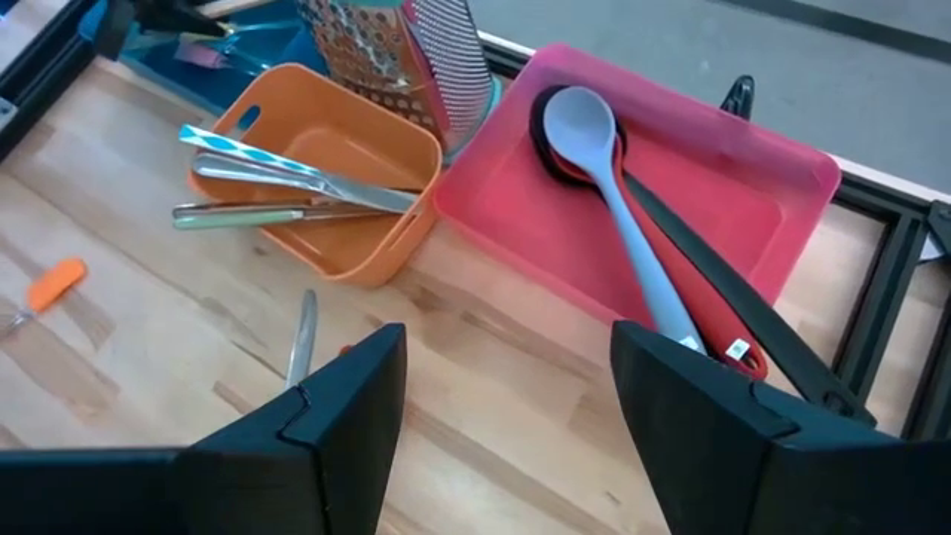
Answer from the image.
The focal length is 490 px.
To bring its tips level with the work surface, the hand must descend 0.295 m.
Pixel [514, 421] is 0.000 m above the work surface.
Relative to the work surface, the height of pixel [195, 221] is 0.071 m.
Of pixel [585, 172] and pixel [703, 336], pixel [703, 336] is higher.
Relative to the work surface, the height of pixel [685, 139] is 0.023 m.
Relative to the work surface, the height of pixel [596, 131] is 0.047 m.
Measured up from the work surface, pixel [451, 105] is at 0.064 m.
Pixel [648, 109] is 0.038 m above the work surface.
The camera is 0.404 m above the work surface.
